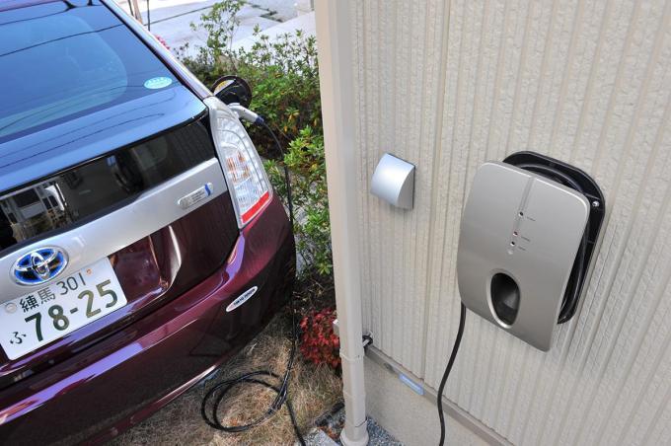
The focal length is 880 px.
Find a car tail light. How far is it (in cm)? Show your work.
Pixel: (239, 163)
Edge pixels: (216, 98), (257, 214)
Span in the image = √((257 − 216)² + (214 − 98)²) = 123 px
Actual span ≈ 44.0 cm
Depth = focal length × actual span / span in the image = 880 × 44.0 / 123 = 314.8 cm
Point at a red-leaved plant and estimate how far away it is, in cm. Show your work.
Pixel: (320, 337)
Edge pixels: (315, 311), (325, 363)
Span in the image = √((325 − 315)² + (363 − 311)²) = 53 px
Actual span ≈ 21.3 cm
Depth = focal length × actual span / span in the image = 880 × 21.3 / 53 = 353.7 cm
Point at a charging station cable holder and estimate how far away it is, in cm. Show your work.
Pixel: (528, 243)
Edge pixels: (514, 334), (542, 156)
Span in the image = √((542 − 514)² + (334 − 156)²) = 180 px
Actual span ≈ 44.5 cm
Depth = focal length × actual span / span in the image = 880 × 44.5 / 180 = 217.6 cm
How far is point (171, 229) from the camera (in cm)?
285.0
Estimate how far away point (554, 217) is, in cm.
208.0
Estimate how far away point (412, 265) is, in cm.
266.0
